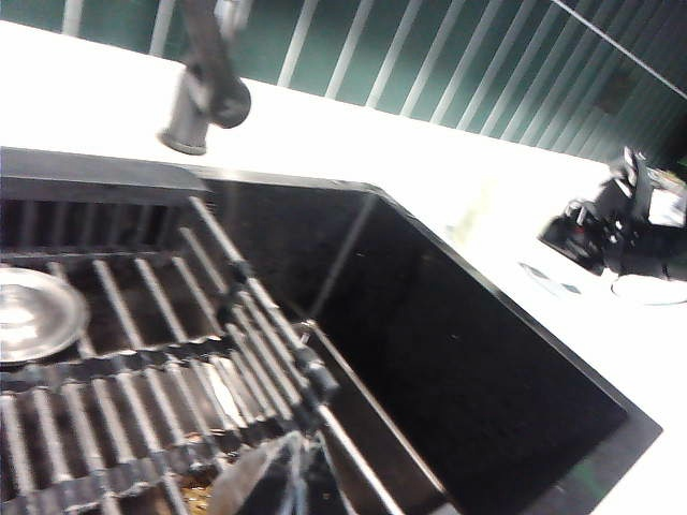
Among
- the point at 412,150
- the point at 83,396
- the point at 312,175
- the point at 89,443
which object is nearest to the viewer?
the point at 89,443

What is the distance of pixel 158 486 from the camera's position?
10.72 inches

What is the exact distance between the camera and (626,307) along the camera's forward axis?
62.9cm

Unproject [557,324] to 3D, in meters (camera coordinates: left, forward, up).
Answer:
(-0.209, 0.499, -0.067)

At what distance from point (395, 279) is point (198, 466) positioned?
13.01 inches

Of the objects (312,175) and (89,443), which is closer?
(89,443)

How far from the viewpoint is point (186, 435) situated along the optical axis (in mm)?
303

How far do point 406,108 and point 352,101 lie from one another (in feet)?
0.37

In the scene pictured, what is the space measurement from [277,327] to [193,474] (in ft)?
0.33

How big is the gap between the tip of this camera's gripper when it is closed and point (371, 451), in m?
0.45

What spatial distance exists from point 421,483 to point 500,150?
68.3 cm

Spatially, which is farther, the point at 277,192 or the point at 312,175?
the point at 312,175

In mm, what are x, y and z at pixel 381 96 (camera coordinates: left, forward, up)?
(-42, 705, 236)

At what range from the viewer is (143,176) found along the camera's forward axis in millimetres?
386

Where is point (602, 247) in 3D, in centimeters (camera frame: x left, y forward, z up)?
(-28.3, 55.5, 1.3)

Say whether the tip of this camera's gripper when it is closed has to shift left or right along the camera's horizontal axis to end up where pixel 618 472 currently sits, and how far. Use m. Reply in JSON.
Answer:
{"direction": "right", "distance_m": 0.188}

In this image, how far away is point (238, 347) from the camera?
1.190 ft

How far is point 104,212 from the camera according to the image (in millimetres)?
373

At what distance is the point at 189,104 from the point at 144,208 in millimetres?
113

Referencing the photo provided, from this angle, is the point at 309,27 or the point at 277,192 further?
the point at 309,27

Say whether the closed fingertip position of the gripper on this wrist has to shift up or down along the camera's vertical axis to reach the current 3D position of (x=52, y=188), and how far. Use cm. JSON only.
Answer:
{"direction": "up", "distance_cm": 8.6}

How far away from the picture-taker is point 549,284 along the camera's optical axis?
1.912ft

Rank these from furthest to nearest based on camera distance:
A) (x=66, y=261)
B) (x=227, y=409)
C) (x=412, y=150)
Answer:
(x=412, y=150)
(x=66, y=261)
(x=227, y=409)

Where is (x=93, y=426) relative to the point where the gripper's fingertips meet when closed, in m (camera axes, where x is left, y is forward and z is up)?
(0.141, 0.189, -0.059)

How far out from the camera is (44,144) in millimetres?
382

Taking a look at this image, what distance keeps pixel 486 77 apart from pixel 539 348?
538 mm

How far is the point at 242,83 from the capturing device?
406 mm
